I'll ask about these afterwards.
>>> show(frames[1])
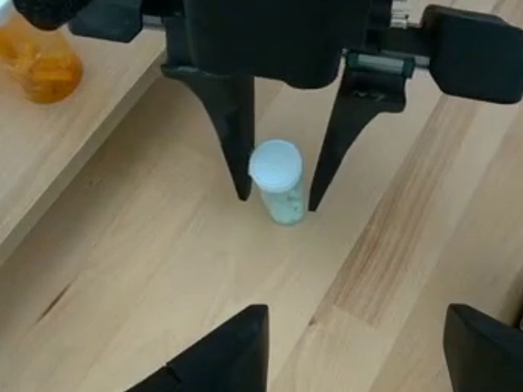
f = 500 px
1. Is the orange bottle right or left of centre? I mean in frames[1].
left
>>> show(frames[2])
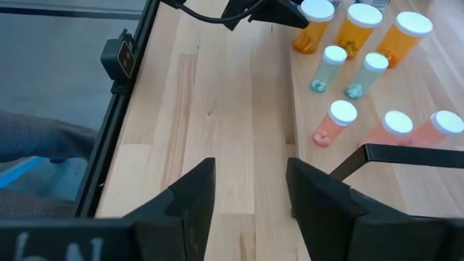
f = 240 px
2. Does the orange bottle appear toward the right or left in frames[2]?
right
